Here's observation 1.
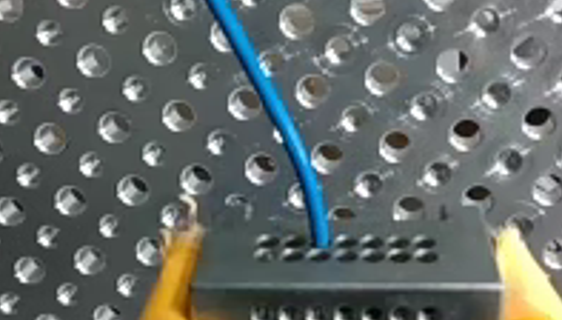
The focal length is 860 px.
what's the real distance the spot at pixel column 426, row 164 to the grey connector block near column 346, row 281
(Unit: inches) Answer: 5.3
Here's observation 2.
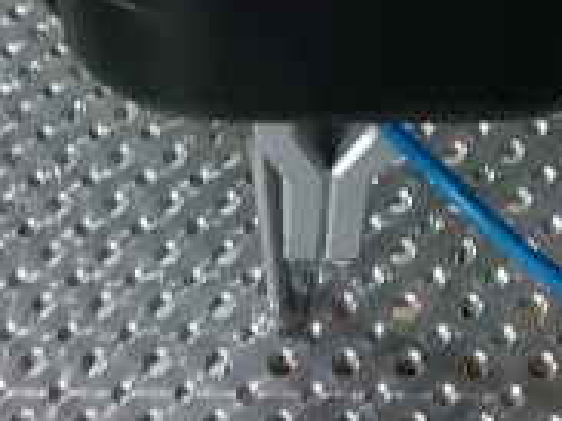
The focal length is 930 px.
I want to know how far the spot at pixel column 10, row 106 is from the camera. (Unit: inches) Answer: 13.8
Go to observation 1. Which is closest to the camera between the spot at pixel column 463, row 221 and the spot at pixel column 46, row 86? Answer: spot at pixel column 463, row 221
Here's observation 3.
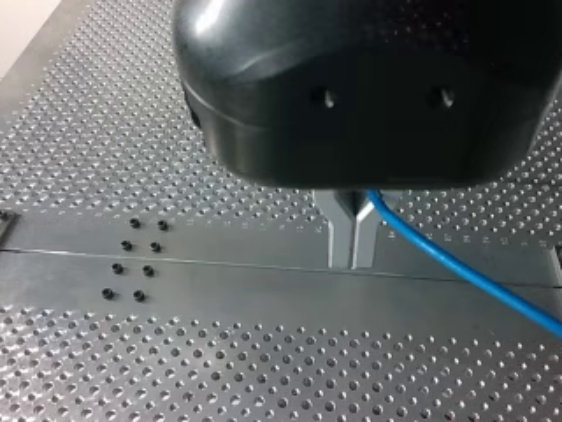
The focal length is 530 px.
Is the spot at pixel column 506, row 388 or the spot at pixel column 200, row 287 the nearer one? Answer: spot at pixel column 506, row 388
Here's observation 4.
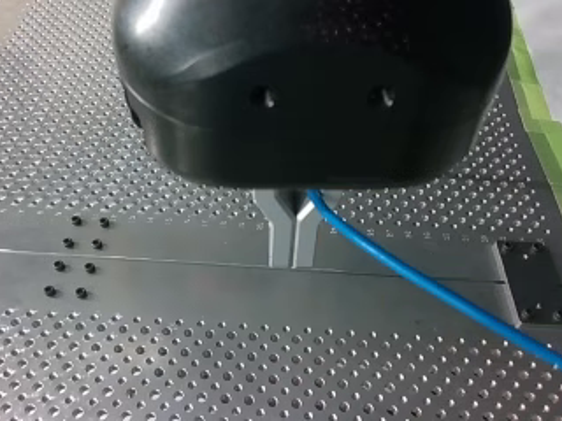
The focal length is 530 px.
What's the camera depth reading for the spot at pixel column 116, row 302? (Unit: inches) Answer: 19.7
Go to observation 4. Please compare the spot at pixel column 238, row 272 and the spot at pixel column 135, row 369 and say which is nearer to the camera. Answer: spot at pixel column 135, row 369
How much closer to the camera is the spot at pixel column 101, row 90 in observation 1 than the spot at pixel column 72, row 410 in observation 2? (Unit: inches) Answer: 1.6
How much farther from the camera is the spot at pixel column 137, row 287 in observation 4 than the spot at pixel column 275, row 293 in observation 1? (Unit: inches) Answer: 15.8
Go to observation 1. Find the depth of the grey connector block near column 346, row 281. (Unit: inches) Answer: 4.4
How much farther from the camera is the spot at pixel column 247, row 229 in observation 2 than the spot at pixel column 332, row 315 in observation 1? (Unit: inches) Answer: 8.2
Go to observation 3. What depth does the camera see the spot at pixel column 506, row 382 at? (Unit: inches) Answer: 17.9
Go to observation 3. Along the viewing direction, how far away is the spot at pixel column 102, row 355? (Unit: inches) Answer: 19.0
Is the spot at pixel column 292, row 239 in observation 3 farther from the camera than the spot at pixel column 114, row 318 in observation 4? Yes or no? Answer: Yes.
